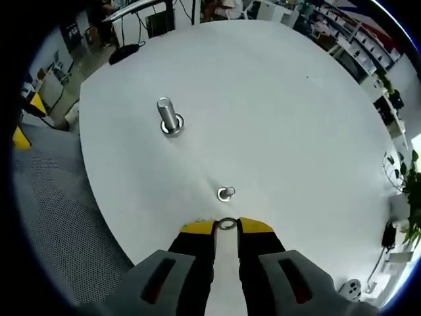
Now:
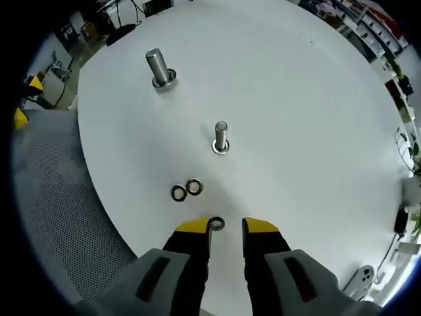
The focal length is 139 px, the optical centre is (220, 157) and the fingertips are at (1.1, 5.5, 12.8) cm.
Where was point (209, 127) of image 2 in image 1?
[214, 177]
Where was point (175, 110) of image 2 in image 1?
[183, 158]
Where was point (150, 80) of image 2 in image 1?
[158, 123]
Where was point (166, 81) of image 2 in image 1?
[174, 129]
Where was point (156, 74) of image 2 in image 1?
[166, 121]
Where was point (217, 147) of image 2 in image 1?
[221, 196]
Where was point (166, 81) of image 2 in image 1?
[174, 128]
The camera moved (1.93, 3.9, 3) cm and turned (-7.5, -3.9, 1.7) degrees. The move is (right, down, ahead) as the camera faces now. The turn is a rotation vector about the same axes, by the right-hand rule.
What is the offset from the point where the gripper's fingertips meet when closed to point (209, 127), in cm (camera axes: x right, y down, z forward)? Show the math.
Same point in image 1: (214, 177)
Lens distortion: small
Without the rotation = (214, 177) rotated by (7.5, 3.9, -1.7) degrees = (224, 159)
Parallax in y = 159 - 127 = 32 px
Pixels from centre = 159 - 157 = 2 px
Depth = (focal length · move down - pixels from centre · move ahead) / parallax = (139 · 3.9 - 2 · 3) / 32 = (542.1 - 6) / 32 = 536.1 / 32 = 16.8 cm
Right of the camera = (x - centre x) · depth / focal length = (209 - 220) · 16.8 / 139 = -1.3 cm
Down from the camera = (y - centre y) · depth / focal length = (127 - 157) · 16.8 / 139 = -3.6 cm
Offset = (right, down, depth) - fingertips = (-1.3, -3.6, 16.8) - (1.1, 5.5, 12.8) = (-2.4, -9.1, 4.0) cm
Between the fingers? no
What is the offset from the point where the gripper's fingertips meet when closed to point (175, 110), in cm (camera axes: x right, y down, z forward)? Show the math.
Same point in image 1: (183, 158)
Lens distortion: too large to triangulate
Estimated depth ≈ 17.2 cm
Right of the camera ≈ -6.0 cm
Down from the camera ≈ -6.3 cm
Offset = (right, down, depth) - fingertips = (-6.0, -6.3, 17.2) - (1.1, 5.5, 12.8) = (-7.1, -11.8, 4.4) cm
Between the fingers? no
